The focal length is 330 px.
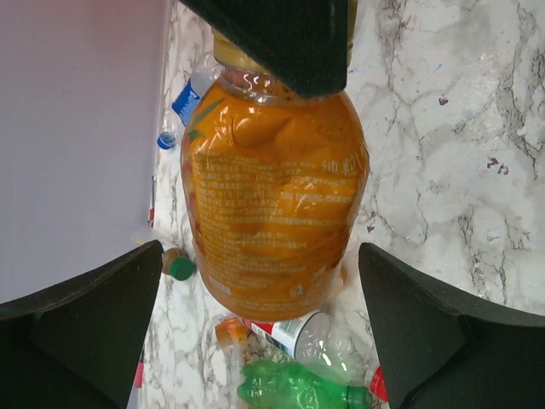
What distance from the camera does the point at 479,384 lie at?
64mm

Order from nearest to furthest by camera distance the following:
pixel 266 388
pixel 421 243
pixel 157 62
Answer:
pixel 421 243
pixel 266 388
pixel 157 62

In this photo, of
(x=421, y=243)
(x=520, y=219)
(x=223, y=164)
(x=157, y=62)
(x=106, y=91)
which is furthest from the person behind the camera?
(x=157, y=62)

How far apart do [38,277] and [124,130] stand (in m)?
0.320

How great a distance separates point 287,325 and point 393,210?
0.573 ft

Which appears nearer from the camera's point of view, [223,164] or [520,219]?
[223,164]

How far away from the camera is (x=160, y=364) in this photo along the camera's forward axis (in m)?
0.665

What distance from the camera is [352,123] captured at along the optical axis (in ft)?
0.322

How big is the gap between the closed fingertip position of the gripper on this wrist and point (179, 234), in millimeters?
524

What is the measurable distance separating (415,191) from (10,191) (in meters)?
0.628

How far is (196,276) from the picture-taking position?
1.960ft

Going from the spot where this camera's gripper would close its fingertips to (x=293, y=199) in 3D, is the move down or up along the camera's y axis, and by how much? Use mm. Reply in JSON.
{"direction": "up", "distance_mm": 22}

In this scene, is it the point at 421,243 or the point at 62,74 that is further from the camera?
the point at 62,74

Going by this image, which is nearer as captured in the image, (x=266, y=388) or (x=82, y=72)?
(x=266, y=388)

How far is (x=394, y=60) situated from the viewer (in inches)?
14.64

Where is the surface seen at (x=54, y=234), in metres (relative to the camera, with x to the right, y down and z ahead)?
(-0.407, 0.048, 0.607)

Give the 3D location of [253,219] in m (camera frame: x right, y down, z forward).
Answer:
(-0.007, 0.003, 0.106)

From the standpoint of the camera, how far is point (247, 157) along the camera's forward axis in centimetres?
9.6

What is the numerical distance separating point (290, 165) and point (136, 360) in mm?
90

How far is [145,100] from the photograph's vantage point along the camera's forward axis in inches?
28.09

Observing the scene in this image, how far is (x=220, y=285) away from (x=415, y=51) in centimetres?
35.0

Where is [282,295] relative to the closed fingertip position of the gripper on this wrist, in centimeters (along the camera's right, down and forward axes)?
(0.9, 1.2, -2.9)

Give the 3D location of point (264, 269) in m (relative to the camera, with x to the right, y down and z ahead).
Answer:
(-0.004, 0.021, 0.113)

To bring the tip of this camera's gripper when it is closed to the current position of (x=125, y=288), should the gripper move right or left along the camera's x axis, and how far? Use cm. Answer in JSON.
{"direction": "left", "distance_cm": 4.3}

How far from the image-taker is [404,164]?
14.14 inches

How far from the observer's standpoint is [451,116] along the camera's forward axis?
330mm

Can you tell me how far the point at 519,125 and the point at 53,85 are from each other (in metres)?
0.697
